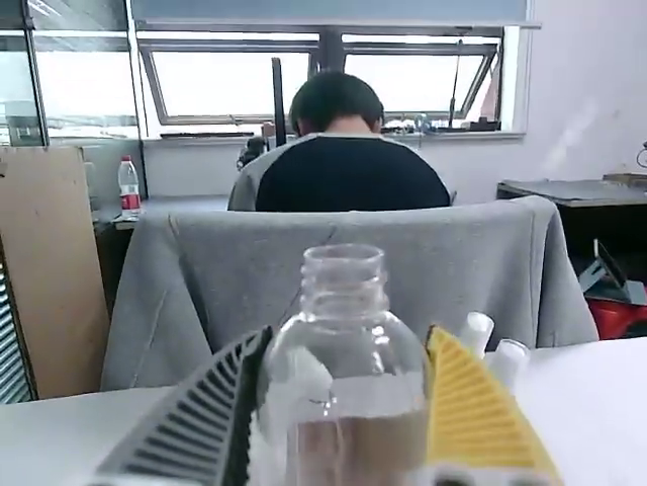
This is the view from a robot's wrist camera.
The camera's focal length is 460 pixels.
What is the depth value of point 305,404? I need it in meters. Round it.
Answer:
about 0.10 m
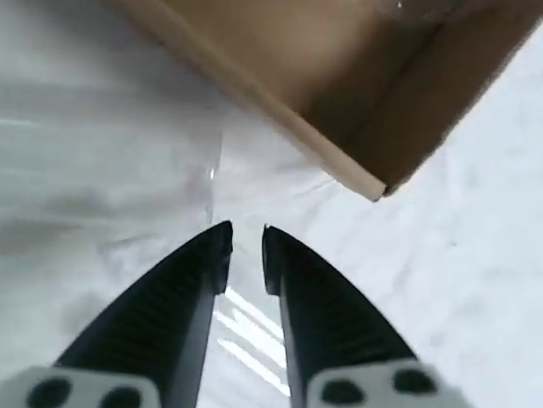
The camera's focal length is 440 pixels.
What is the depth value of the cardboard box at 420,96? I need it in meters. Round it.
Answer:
about 0.16 m
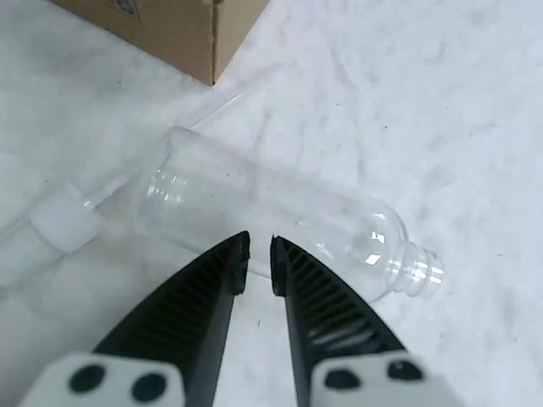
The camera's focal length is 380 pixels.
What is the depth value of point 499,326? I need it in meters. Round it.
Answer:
about 0.18 m
